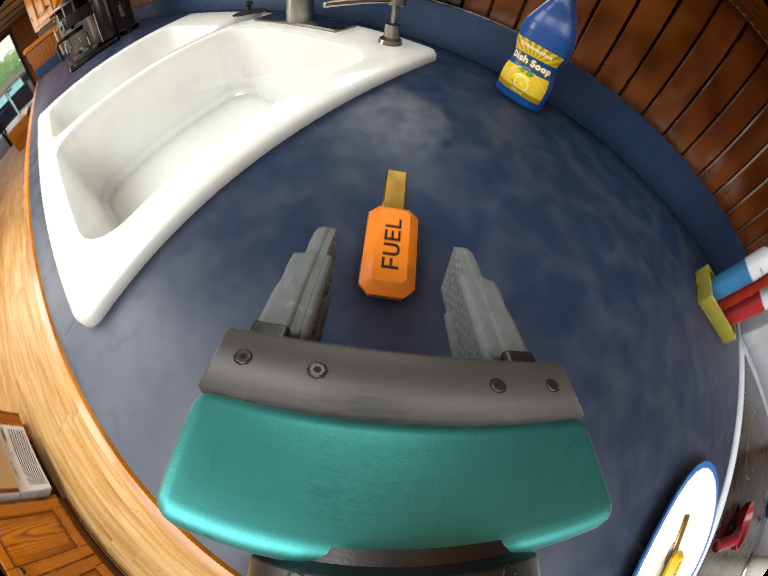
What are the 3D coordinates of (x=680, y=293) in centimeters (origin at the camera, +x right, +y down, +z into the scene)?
(41.2, 0.8, 24.5)

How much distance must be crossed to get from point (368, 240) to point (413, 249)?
0.101 ft

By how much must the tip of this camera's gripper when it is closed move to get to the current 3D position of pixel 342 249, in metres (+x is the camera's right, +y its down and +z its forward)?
(-0.034, -0.012, 0.047)

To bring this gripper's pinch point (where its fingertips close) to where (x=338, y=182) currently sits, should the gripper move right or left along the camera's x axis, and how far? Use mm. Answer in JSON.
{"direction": "left", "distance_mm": 42}

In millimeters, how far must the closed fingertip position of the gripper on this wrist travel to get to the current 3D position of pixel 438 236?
76

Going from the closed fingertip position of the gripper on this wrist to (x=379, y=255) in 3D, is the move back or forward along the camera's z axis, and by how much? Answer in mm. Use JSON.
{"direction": "forward", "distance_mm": 28}

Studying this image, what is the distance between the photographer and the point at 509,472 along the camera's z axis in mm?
45

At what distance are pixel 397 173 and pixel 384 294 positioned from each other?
0.116 m

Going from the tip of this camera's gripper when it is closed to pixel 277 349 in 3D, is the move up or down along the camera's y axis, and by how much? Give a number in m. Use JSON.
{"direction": "down", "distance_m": 0.029}

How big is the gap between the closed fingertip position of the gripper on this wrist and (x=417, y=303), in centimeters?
5.0

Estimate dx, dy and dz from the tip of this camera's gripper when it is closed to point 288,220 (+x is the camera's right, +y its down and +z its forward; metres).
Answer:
(-0.076, -0.036, 0.051)

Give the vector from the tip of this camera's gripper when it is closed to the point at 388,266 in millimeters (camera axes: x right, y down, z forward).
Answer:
(-2, 2, 26)

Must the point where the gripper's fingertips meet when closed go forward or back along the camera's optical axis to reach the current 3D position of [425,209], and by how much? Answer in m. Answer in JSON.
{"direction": "forward", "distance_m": 0.071}

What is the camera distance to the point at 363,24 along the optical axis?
414mm

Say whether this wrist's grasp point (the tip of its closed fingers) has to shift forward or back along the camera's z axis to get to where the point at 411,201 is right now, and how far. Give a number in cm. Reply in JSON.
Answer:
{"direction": "forward", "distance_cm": 7.2}

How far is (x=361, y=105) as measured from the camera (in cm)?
27.4

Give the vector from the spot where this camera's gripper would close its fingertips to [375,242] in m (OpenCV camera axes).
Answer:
(-0.010, -0.014, 0.032)

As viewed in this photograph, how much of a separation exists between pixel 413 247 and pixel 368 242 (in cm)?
3.0

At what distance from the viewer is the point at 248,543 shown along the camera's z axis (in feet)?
0.095

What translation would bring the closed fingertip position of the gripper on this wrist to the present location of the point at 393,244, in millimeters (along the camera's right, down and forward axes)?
(2, -13, 32)
